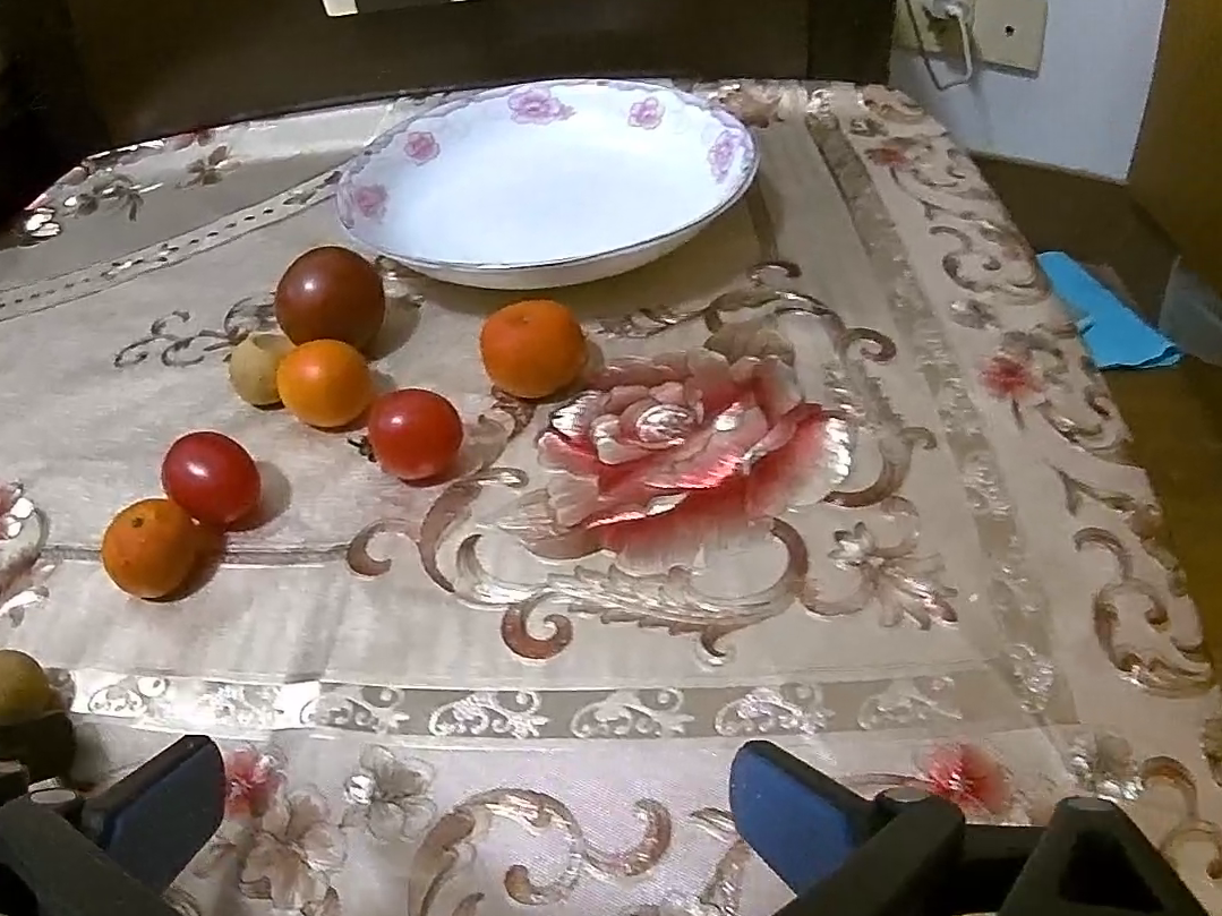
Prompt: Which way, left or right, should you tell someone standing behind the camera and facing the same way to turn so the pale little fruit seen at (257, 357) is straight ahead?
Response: Left.

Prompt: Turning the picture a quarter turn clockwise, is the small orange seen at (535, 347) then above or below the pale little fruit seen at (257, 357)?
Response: Below.

